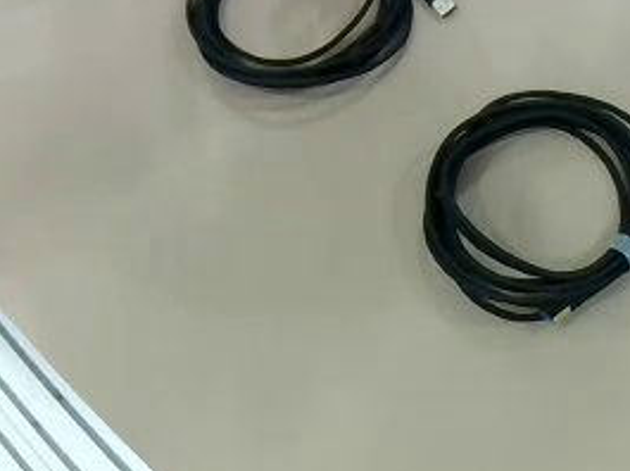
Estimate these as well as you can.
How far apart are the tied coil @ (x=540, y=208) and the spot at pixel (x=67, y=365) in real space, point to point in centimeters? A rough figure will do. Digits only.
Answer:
29
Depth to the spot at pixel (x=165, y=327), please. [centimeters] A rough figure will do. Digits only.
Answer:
50
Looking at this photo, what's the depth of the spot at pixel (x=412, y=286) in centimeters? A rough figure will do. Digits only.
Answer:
47
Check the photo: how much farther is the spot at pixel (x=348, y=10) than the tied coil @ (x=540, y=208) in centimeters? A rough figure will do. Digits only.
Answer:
8
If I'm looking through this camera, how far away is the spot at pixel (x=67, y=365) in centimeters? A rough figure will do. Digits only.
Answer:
50
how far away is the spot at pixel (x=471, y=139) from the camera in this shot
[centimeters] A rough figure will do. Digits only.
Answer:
48
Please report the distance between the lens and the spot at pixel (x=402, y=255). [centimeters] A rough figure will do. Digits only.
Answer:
48
